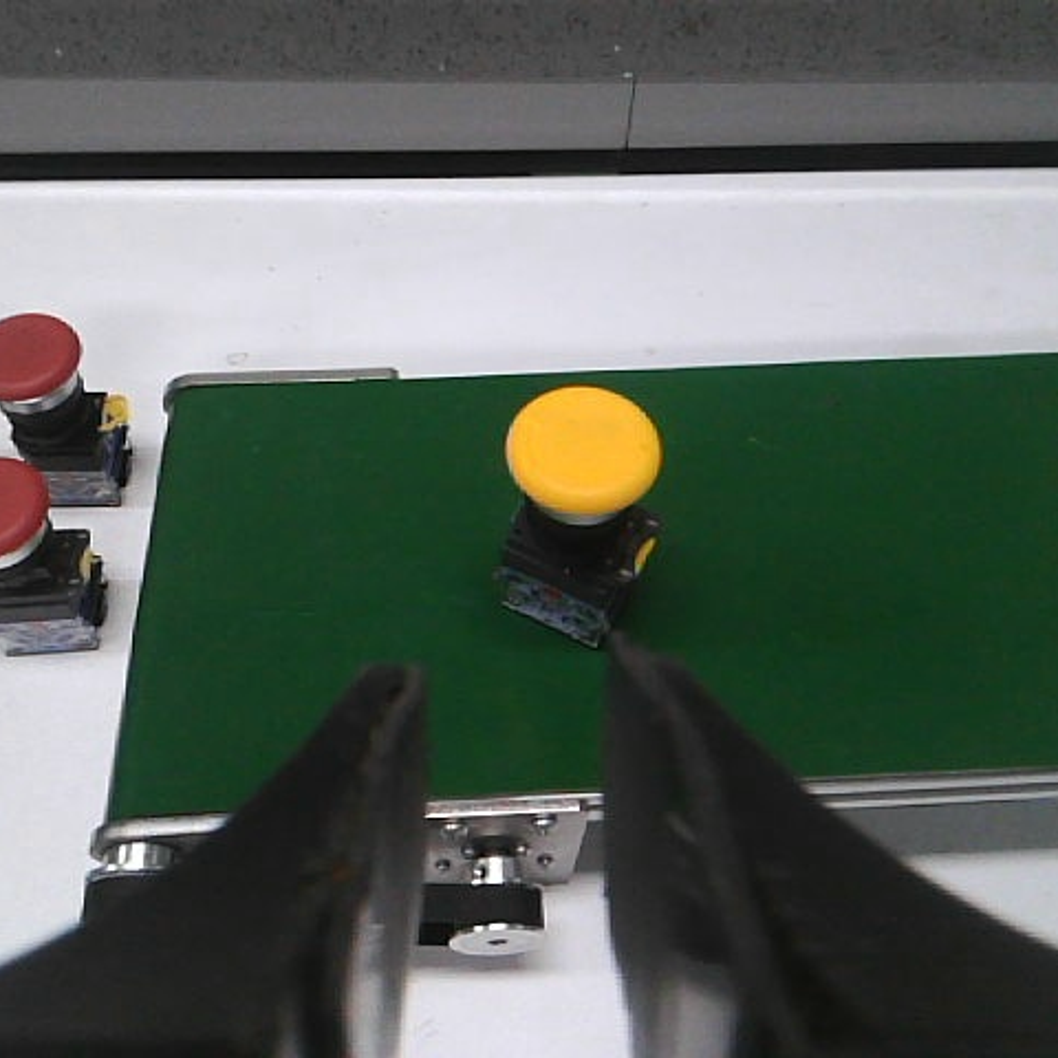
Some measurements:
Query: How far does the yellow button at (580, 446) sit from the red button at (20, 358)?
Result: 21.3 cm
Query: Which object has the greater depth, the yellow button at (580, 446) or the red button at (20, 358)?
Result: the red button
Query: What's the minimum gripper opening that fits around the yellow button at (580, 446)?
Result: 3.8 cm
